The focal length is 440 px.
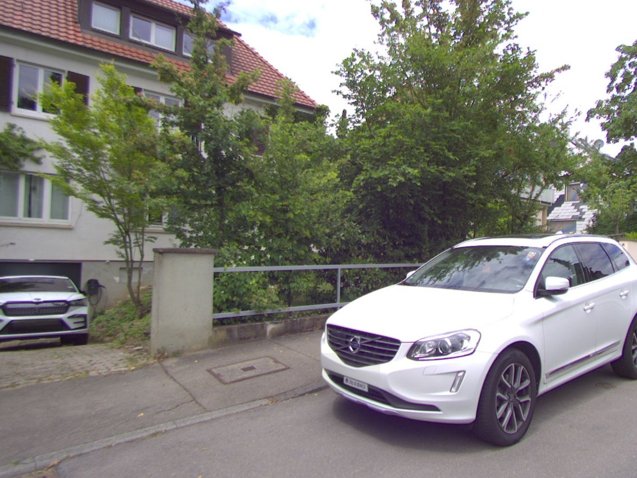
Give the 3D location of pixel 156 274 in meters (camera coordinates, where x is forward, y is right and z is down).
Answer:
(5.87, -2.08, 0.44)

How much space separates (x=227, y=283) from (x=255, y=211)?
1.17 metres

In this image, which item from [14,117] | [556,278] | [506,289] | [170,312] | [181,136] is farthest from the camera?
[14,117]

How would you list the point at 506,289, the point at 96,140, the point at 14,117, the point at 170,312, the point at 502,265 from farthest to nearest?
the point at 14,117 > the point at 96,140 > the point at 170,312 > the point at 502,265 > the point at 506,289

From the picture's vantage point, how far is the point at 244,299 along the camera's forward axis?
6755 mm

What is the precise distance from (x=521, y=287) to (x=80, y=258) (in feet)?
44.8

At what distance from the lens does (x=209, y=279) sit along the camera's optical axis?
7.10m

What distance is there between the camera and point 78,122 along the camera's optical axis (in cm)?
980

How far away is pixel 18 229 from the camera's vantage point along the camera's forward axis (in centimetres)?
1321

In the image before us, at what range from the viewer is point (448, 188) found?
9.34 m

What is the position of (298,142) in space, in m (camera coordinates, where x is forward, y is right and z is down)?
(7.22, -0.32, -1.51)

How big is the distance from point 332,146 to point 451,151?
260cm

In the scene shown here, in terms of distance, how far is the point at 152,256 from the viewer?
15.1m

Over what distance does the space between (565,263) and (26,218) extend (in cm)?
1418

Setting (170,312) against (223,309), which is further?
(223,309)

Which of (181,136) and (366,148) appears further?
(366,148)

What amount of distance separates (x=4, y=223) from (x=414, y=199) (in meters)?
11.5

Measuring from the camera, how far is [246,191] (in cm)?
755

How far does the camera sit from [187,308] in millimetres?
5947

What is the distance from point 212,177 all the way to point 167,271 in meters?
1.78

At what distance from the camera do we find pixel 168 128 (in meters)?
7.32

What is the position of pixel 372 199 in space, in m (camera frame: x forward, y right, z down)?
(9.30, 1.16, -0.80)
